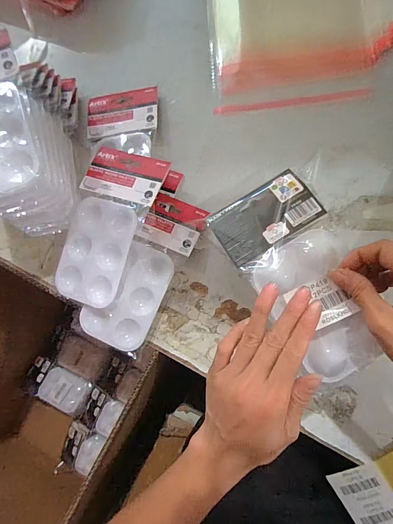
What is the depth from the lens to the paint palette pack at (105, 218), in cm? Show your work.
Edge pixels: (134, 154), (72, 300)
True span parallel to the image plane ≈ 19.1 cm
Apparent span = √((134 − 72)² + (300 − 154)²) = 159 px
Focal length ≈ 320 px
Distance = focal length × true span / apparent span = 320 × 19.1 / 159 = 38.4 cm
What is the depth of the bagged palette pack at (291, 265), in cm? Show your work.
Edge pixels: (249, 192), (367, 365)
True span parallel to the image plane ≈ 18.9 cm
Apparent span = √((367 − 249)² + (365 − 192)²) = 209 px
Distance = focal length × true span / apparent span = 320 × 18.9 / 209 = 28.9 cm
